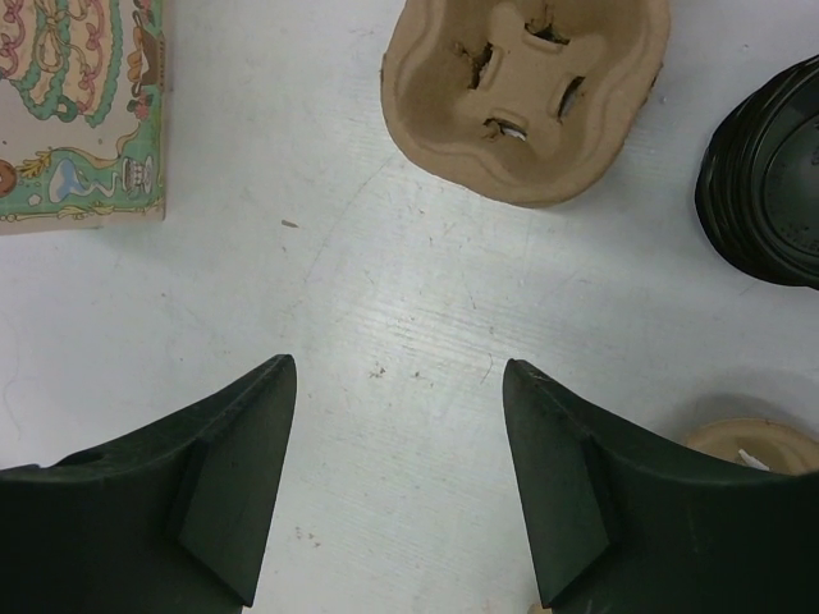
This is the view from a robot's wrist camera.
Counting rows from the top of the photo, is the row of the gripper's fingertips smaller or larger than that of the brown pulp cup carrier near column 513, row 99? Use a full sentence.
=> The row number is larger for the gripper's fingertips.
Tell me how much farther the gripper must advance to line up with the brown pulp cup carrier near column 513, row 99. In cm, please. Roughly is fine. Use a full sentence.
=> For the fingertips to be even with the brown pulp cup carrier near column 513, row 99, the arm must advance 15 cm.
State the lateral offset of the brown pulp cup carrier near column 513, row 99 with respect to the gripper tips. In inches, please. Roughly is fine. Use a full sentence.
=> The left/right displacement of the brown pulp cup carrier near column 513, row 99 relative to the tool tip is 2 in to the right.
